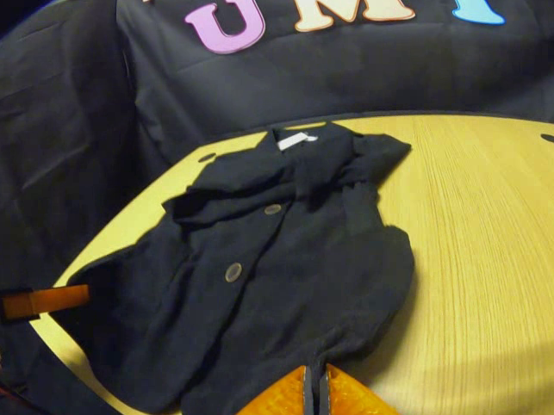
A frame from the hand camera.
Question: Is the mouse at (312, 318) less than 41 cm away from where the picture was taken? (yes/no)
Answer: I can't spot any mouse.

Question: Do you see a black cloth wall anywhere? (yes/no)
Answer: Yes.

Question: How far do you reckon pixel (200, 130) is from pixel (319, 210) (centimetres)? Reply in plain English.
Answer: It comes to 91.9 cm.

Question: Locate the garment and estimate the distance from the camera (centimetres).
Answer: (270, 282), 24.6 cm

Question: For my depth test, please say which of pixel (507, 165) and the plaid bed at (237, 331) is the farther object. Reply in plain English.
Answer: No plaid bed in view, so I can't say.

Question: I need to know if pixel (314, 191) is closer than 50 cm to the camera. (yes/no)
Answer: Yes.

